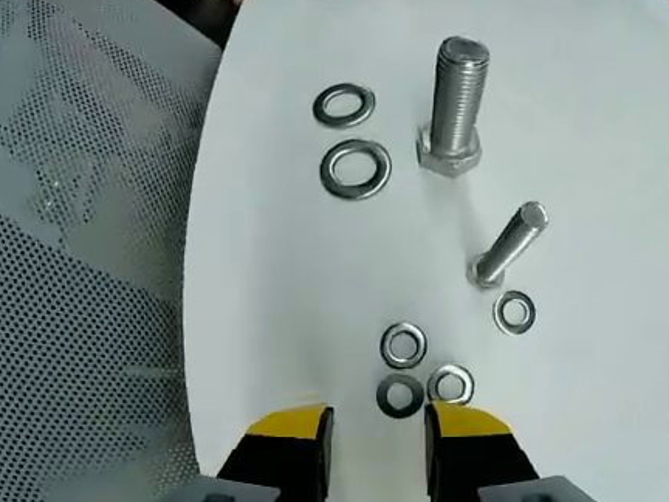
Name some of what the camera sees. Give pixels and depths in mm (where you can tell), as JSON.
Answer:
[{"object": "white tabletop", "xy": [654, 171]}, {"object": "stud", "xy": [457, 99], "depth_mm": 109}]

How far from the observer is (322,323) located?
0.139 meters

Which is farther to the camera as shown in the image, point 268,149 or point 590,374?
point 268,149

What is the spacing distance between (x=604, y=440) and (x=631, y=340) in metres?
0.051

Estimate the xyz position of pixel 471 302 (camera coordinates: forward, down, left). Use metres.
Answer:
(0.129, 0.022, -0.058)

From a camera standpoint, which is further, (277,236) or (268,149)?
(268,149)

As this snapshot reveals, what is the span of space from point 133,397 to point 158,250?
0.300 ft

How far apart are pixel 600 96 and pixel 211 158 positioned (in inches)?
10.30

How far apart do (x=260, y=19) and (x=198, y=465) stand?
335mm

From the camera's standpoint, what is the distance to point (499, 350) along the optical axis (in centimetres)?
12.0

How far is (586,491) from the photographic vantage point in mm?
86

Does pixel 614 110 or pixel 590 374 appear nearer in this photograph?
pixel 590 374

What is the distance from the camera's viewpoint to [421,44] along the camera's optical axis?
187mm

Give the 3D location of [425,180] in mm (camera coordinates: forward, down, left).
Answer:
(151, -34, -43)

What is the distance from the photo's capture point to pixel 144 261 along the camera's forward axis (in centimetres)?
17.7

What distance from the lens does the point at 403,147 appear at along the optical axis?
0.524 feet

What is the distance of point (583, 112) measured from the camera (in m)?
0.148

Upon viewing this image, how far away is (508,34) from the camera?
18.0 centimetres
